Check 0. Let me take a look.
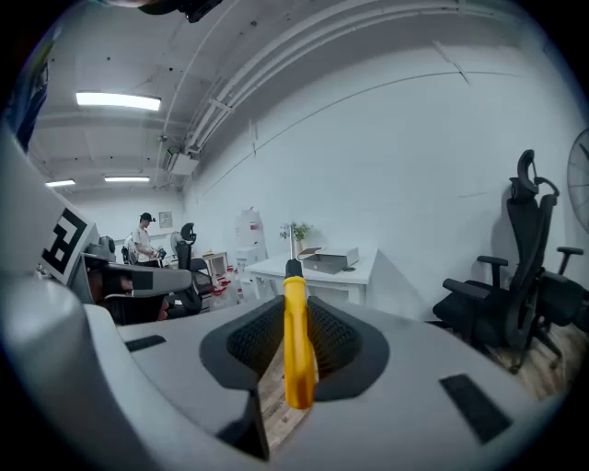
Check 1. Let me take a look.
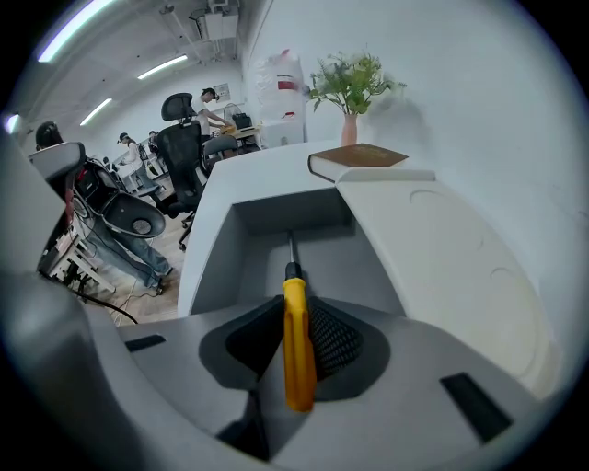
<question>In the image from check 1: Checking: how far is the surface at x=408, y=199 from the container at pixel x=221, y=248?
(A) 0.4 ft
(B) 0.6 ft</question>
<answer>B</answer>
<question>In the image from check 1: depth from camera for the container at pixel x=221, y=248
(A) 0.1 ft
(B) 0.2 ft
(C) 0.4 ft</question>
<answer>C</answer>
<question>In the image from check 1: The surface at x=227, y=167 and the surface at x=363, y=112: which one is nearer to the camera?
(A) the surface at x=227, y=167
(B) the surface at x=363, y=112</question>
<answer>B</answer>
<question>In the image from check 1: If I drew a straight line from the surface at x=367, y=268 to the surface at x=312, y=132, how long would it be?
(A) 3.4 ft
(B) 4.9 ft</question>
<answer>A</answer>
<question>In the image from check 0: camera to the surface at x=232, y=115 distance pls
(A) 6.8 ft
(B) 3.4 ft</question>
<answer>A</answer>
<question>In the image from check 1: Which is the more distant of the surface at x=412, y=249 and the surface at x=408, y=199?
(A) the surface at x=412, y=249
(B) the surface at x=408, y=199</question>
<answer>B</answer>
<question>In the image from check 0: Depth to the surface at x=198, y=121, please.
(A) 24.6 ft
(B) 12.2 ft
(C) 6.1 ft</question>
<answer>C</answer>
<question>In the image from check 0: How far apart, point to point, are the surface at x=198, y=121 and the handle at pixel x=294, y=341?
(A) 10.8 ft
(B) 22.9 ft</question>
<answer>A</answer>
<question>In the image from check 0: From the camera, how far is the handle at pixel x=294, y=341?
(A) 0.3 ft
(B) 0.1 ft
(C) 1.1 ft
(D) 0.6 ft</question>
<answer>A</answer>
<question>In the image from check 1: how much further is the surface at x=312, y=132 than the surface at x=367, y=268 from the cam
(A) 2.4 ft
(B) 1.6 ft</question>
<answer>A</answer>
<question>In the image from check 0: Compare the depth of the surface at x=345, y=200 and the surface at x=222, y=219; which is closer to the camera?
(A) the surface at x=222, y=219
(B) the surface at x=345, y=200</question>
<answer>B</answer>
